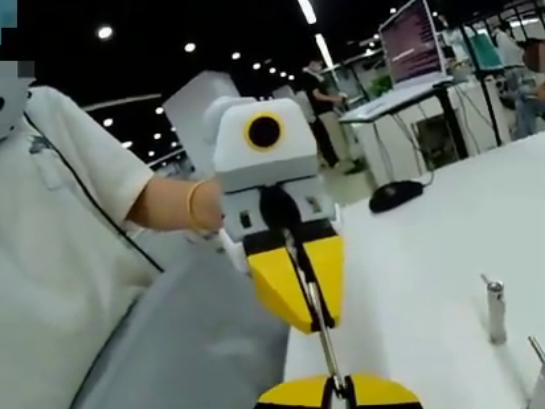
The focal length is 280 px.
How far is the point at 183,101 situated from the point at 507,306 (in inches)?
203.33

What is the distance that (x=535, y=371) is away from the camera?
108mm

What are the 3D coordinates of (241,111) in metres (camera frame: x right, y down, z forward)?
(-0.024, -0.065, 0.190)

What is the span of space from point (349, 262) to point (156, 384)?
0.306 m

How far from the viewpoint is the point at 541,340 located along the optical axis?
0.124 metres

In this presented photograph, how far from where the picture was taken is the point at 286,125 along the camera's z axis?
192 millimetres

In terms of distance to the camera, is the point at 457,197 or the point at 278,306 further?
the point at 457,197

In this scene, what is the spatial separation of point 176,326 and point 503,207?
0.451m

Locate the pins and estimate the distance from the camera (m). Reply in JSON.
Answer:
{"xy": [496, 309], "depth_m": 0.143}

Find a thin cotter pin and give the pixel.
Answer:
[332,355]

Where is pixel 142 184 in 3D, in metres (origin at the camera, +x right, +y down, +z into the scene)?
(-0.189, -0.035, 0.376)

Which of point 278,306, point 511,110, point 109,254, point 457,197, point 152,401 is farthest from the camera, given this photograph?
point 511,110

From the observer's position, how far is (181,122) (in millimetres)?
4721

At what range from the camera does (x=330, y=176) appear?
3975mm

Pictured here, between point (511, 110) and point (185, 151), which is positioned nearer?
point (511, 110)

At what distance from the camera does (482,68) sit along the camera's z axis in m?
1.270

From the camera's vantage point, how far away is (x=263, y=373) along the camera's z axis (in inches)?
11.04

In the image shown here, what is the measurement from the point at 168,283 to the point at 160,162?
17.788 ft

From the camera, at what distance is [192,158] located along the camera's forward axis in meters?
4.888
